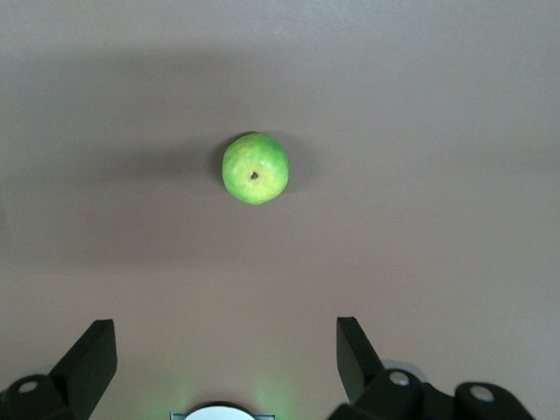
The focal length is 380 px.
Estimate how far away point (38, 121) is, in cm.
45.6
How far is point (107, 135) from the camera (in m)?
0.46
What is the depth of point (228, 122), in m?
0.45
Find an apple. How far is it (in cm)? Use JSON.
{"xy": [254, 168], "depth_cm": 40.8}
